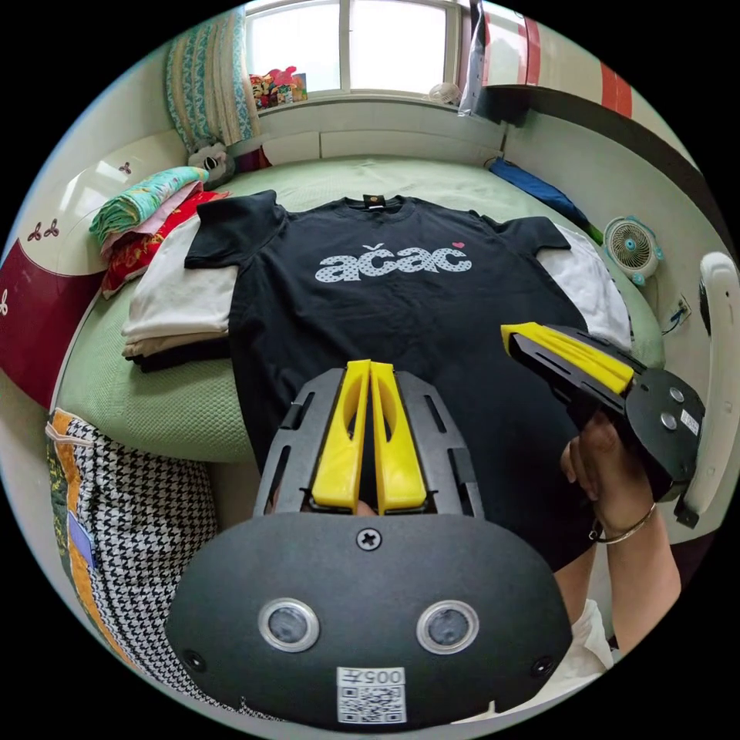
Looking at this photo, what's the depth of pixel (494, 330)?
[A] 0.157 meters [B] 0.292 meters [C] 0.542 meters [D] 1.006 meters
B

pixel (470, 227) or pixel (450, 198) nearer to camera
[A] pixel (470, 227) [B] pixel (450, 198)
A

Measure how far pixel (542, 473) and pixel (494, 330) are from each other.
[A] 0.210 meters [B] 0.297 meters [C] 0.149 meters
A

